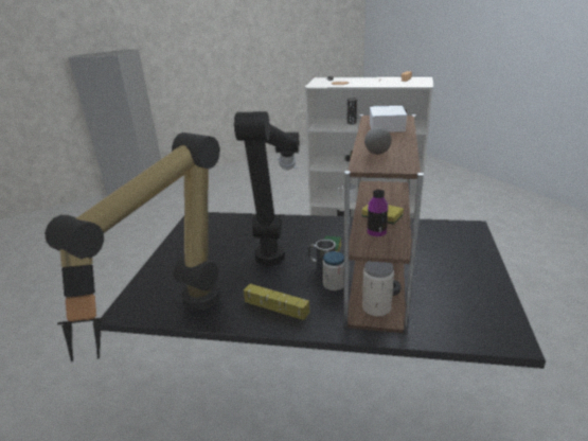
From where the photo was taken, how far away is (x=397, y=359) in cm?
208.7

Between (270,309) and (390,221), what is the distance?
441 mm

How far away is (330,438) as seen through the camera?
173.9cm

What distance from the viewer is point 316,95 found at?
250.5 cm

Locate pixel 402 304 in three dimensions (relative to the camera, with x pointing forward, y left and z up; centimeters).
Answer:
(131.1, -32.0, -24.9)

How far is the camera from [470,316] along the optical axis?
1.27 m

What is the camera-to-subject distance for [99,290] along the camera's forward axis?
2.69 metres

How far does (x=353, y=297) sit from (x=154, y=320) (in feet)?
1.98

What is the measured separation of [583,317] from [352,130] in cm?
152.4

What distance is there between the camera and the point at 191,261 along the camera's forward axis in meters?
1.31

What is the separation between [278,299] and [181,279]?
29.7 cm

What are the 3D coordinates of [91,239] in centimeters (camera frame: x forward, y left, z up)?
(105.6, 48.3, -4.4)

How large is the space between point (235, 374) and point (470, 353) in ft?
4.02

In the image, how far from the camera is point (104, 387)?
79.65 inches

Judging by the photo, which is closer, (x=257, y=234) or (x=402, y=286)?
(x=402, y=286)

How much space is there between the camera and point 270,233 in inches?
59.06

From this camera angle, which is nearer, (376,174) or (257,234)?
(376,174)

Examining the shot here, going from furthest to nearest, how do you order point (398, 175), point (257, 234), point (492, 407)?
point (492, 407) → point (257, 234) → point (398, 175)

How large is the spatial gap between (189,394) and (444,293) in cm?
123.6

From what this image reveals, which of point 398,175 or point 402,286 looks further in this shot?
point 402,286

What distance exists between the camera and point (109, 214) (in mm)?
1084

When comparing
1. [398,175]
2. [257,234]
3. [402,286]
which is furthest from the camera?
[257,234]

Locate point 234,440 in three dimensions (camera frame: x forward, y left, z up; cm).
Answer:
(175.0, 23.7, -87.8)
